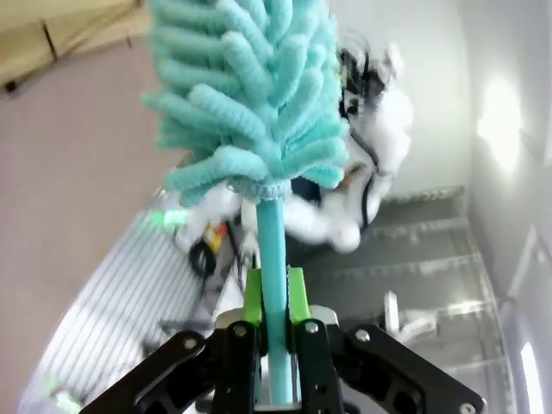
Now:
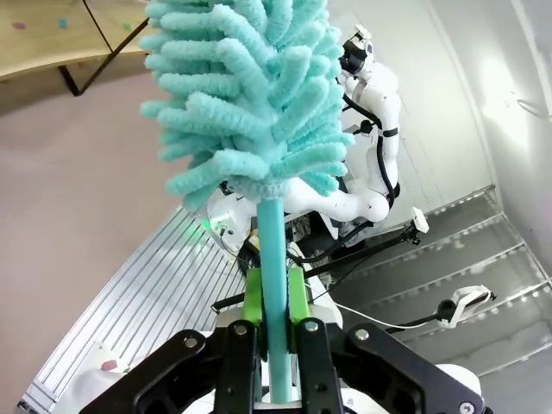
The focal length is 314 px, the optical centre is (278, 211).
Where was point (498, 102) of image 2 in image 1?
[495, 117]
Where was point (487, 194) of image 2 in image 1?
[456, 195]
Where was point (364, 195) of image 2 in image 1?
[337, 220]
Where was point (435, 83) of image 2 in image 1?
[435, 74]
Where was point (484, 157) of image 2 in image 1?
[462, 159]
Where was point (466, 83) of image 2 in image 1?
[467, 84]
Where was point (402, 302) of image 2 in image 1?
[346, 281]
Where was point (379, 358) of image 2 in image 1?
on the gripper
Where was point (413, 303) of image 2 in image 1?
[357, 285]
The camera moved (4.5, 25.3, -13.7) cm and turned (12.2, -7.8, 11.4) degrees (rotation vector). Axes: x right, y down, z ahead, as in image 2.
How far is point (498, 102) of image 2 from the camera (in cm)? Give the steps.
Match in image 1: (495, 117)
Lens distortion: too large to triangulate
Depth ≈ 238.1 cm
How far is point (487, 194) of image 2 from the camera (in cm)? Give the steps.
Match in image 1: (456, 195)
Lens distortion: too large to triangulate
Depth ≈ 361.9 cm
